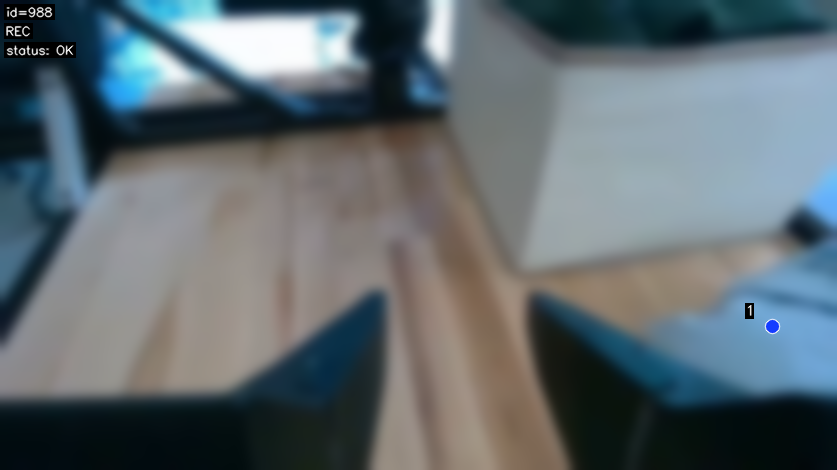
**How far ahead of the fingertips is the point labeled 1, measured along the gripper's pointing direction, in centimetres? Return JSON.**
{"value_cm": 13.6}

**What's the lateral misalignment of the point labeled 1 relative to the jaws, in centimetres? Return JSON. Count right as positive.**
{"right_cm": 21.1}

